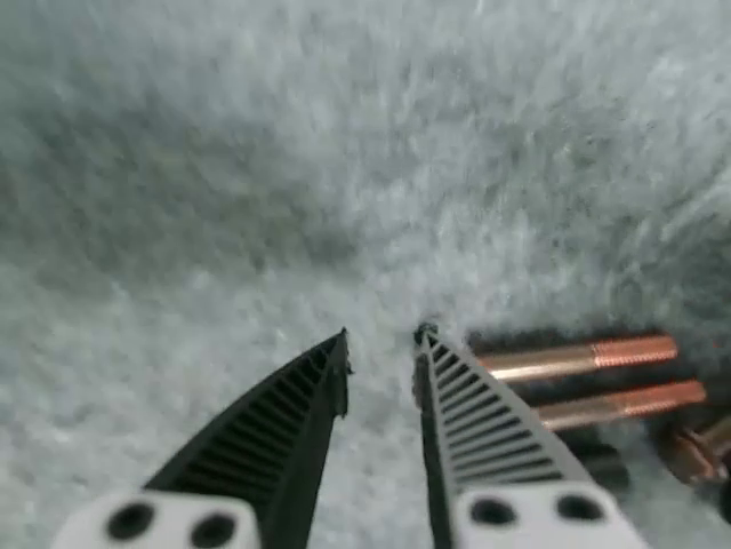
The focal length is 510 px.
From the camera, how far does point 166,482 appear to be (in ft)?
0.267

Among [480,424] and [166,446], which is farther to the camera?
[166,446]

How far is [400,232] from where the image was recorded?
0.154 m

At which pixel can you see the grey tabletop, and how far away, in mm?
(343,170), 153 mm

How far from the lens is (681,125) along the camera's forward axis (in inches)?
6.29

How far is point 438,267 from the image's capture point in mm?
155

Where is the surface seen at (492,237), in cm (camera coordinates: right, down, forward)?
(3.8, -1.1, 15.6)

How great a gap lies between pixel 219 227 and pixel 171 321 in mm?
31

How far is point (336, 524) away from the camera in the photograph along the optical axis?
155 millimetres

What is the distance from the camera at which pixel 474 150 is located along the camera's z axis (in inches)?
6.13

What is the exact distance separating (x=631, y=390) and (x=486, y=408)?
83 millimetres

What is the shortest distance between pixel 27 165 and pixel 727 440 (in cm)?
21.6

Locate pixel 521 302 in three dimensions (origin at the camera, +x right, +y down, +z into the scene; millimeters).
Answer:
(47, 8, 157)

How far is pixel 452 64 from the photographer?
0.511ft

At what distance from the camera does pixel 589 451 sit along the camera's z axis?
155mm

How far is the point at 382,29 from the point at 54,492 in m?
0.167

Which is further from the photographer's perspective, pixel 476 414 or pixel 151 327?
pixel 151 327

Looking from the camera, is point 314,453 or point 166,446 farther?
point 166,446
